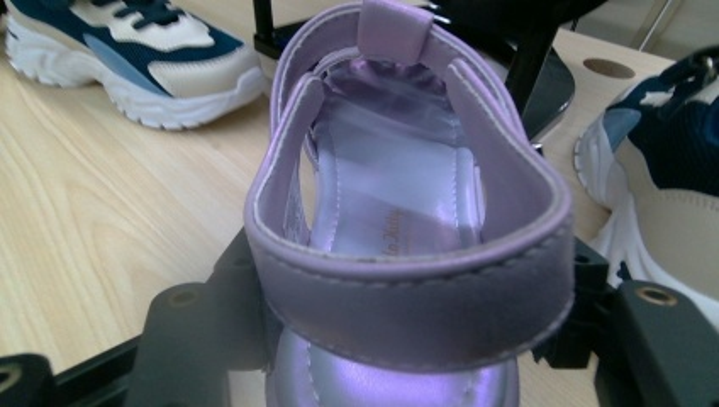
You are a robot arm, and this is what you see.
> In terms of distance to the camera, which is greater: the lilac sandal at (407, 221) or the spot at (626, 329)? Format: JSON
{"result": "lilac sandal at (407, 221)"}
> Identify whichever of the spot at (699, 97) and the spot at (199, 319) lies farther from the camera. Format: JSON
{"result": "spot at (699, 97)"}
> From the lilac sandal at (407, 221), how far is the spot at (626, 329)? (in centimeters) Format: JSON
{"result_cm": 6.6}
